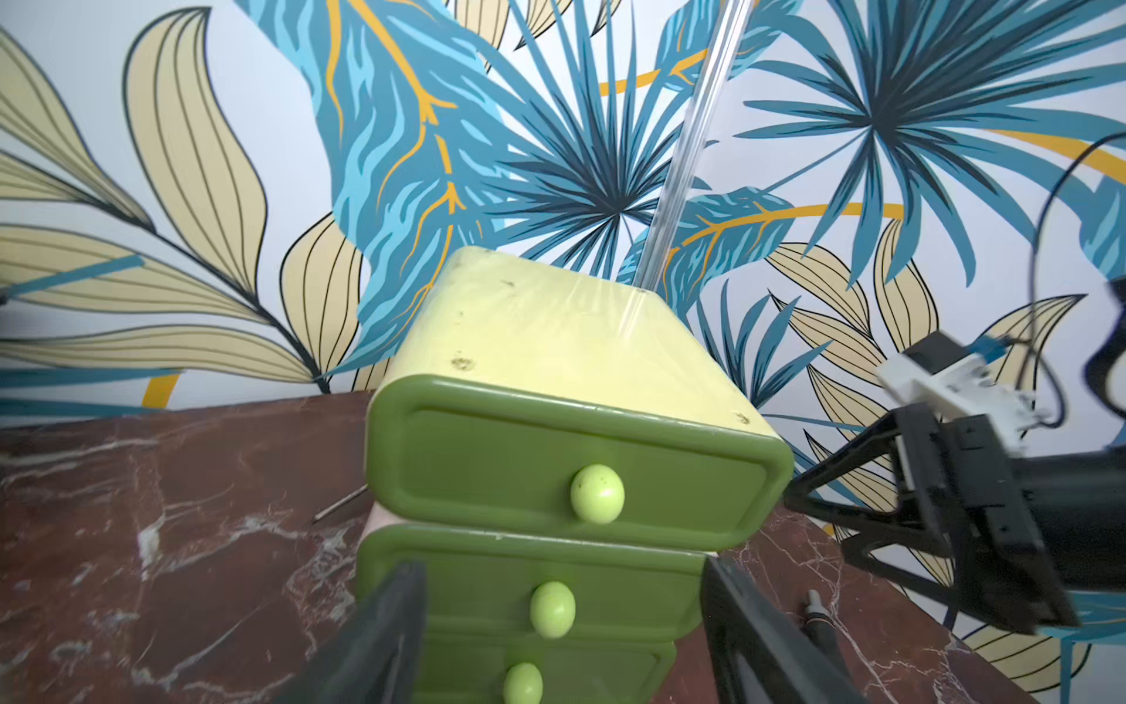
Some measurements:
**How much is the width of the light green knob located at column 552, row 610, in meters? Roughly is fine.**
About 0.02 m

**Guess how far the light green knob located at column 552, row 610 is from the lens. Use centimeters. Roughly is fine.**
About 19 cm

